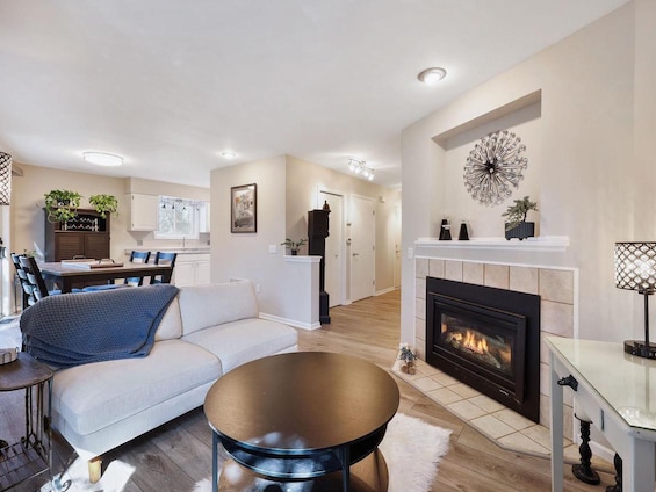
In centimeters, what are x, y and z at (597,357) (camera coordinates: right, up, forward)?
(107, -44, 121)

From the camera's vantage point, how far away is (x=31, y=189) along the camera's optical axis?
5.19 meters

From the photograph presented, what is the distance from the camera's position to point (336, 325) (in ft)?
14.4

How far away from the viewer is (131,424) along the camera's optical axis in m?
1.61

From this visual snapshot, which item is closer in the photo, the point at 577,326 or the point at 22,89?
the point at 577,326

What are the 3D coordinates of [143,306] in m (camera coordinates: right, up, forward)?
(-1.27, -0.42, 2.11)

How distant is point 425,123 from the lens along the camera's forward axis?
3.04 metres

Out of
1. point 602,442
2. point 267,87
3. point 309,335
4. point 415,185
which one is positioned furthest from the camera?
point 309,335

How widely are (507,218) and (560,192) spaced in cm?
53

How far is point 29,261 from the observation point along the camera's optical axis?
8.65 ft

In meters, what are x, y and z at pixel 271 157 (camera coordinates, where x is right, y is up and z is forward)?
(-0.84, 1.31, 4.54)

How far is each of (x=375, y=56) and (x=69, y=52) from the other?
6.76 ft

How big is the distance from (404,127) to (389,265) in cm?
434

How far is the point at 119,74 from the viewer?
2341 millimetres

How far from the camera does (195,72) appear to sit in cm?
230

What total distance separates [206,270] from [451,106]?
5.85 meters

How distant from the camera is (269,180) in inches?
180

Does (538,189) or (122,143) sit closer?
(538,189)

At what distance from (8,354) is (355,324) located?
359 centimetres

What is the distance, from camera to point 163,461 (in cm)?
164

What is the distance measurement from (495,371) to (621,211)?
1337mm

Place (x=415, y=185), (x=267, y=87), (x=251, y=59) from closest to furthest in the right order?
(x=251, y=59), (x=267, y=87), (x=415, y=185)

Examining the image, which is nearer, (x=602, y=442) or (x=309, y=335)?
(x=602, y=442)
